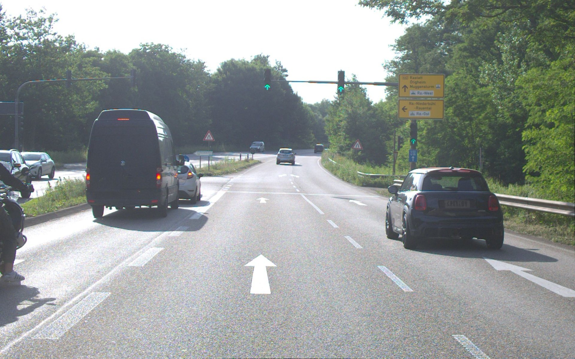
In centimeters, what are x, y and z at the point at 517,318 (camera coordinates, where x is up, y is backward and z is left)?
(-143, -1034, -234)

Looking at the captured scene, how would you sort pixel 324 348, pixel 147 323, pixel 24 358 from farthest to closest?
1. pixel 147 323
2. pixel 324 348
3. pixel 24 358

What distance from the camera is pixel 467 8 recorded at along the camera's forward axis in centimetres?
2938

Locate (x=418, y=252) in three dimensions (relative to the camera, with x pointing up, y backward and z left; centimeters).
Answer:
(-131, -1753, -227)

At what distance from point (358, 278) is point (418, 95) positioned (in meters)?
38.6

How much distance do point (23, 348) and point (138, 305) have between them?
8.44ft

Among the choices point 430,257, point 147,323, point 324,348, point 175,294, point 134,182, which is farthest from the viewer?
point 134,182

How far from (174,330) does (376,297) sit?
327cm

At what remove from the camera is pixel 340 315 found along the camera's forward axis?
1045 centimetres

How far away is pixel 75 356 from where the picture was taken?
8060mm

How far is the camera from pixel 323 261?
51.7 feet

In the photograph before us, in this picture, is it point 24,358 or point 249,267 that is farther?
point 249,267

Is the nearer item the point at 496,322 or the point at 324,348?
the point at 324,348

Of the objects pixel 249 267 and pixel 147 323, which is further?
pixel 249 267

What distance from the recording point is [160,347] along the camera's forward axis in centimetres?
852

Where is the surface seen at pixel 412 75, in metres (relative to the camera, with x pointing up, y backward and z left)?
(4.99, -51.43, -6.34)

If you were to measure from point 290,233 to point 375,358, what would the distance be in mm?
13606

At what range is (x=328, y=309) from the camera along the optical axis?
10.8 m

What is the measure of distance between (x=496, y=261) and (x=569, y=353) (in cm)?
782

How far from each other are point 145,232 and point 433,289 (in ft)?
33.3

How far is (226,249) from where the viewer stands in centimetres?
1768

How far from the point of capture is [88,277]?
44.1 feet

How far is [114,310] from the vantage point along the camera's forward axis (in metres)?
10.5
